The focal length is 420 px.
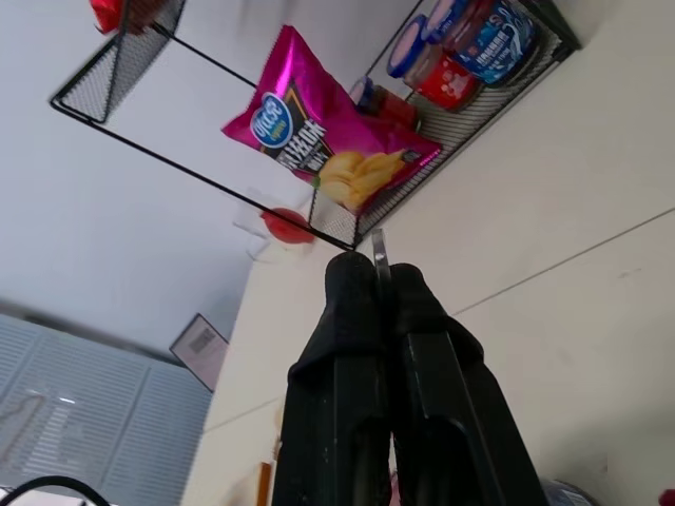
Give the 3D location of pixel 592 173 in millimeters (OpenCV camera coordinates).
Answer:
(152, -46, 242)

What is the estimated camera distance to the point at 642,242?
0.648ft

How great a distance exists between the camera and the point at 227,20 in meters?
0.540

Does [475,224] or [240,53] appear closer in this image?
[475,224]

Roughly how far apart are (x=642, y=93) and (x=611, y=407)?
176mm

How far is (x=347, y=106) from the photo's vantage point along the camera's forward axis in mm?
394

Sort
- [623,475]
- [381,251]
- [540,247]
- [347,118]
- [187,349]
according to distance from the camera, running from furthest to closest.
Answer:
[187,349], [347,118], [540,247], [623,475], [381,251]

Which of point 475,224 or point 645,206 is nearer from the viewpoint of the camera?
point 645,206

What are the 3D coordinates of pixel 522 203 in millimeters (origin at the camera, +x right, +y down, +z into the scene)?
(129, -33, 282)

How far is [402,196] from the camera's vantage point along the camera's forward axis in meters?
0.437

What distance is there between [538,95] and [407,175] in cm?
14.3

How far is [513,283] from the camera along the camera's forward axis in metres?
0.259

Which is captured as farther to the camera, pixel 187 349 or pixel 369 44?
pixel 187 349

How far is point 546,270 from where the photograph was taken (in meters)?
0.242

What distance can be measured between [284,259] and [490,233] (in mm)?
493

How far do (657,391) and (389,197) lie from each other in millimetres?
322

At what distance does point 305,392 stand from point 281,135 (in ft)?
1.215

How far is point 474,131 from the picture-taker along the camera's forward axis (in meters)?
0.359

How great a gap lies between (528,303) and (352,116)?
237 millimetres

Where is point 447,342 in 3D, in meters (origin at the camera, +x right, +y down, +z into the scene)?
(0.019, 0.014, 0.067)

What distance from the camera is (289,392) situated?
0.216ft

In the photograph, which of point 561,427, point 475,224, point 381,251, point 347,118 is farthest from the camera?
point 347,118

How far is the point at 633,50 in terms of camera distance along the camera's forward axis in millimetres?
254
